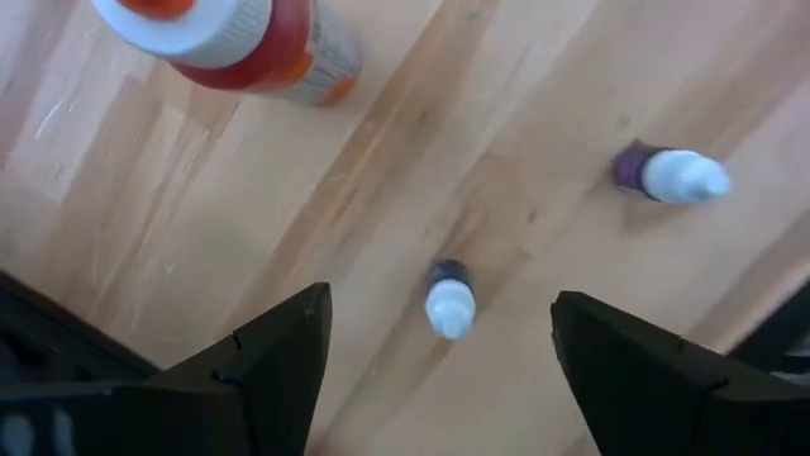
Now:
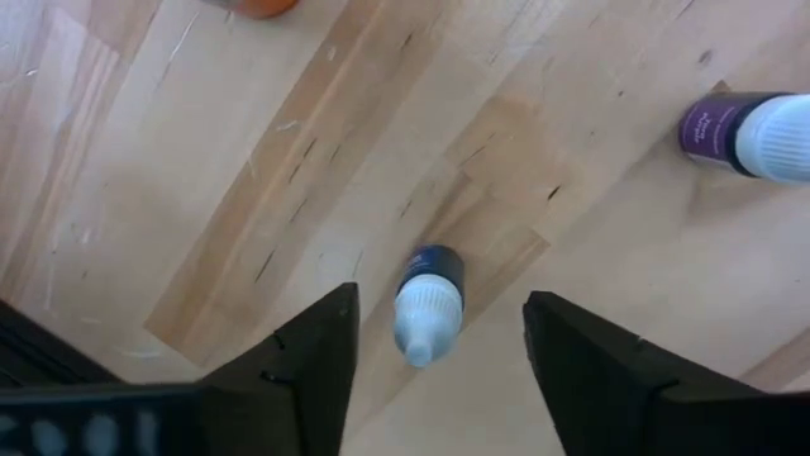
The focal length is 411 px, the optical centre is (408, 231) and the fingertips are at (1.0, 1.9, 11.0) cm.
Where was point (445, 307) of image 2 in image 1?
[465, 302]
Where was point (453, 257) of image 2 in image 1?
[463, 267]
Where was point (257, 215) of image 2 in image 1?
[312, 244]
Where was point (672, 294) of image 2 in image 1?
[624, 285]
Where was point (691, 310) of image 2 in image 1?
[636, 298]
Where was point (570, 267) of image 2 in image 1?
[548, 271]
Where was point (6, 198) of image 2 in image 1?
[111, 240]
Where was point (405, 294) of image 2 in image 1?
[435, 294]
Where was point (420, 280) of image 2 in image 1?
[445, 281]
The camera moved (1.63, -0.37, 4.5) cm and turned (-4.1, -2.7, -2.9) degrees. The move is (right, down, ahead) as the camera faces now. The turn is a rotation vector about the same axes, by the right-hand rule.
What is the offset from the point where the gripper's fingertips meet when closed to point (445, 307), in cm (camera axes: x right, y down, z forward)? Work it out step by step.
Same point in image 1: (465, 302)
Lens distortion: small
Corrected for the turn = (465, 302) rotated by (4.1, 2.7, 2.9) degrees = (481, 276)
Disparity in x = 481 − 445 = 36 px
Pixels from centre = 481 − 408 = 73 px
Depth = (focal length × move right − pixels from centre × move ahead) / disparity = (411 × 1.63 − 73 × 4.5) / 36 = (669.93 − 328.5) / 36 = 341.43 / 36 = 9.5 cm
Right of the camera = (x − centre x) × depth / focal length = (445 − 408) × 9.5 / 411 = 0.9 cm
Down from the camera = (y − centre y) × depth / focal length = (307 − 231) × 9.5 / 411 = 1.8 cm
Offset = (right, down, depth) − fingertips = (0.9, 1.8, 9.5) − (1.0, 1.9, 11.0) = (-0.1, -0.1, -1.5) cm
Would the fingertips close on that exact spot? yes
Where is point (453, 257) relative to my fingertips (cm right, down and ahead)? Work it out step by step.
Same point in image 1: (463, 267)
Lens distortion: small
Corrected for the turn = (463, 267) rotated by (4.1, 2.7, 2.9) degrees = (481, 241)
Disparity in x = 481 − 453 = 28 px
Pixels from centre = 481 − 408 = 73 px
Depth = (focal length × move right − pixels from centre × move ahead) / disparity = (411 × 1.63 − 73 × 4.5) / 28 = (669.93 − 328.5) / 28 = 341.43 / 28 = 12.2 cm
Right of the camera = (x − centre x) × depth / focal length = (453 − 408) × 12.2 / 411 = 1.3 cm
Down from the camera = (y − centre y) × depth / focal length = (257 − 231) × 12.2 / 411 = 0.8 cm
Offset = (right, down, depth) − fingertips = (1.3, 0.8, 12.2) − (1.0, 1.9, 11.0) = (0.3, -1.1, 1.2) cm
Would the fingertips close on that exact spot? no
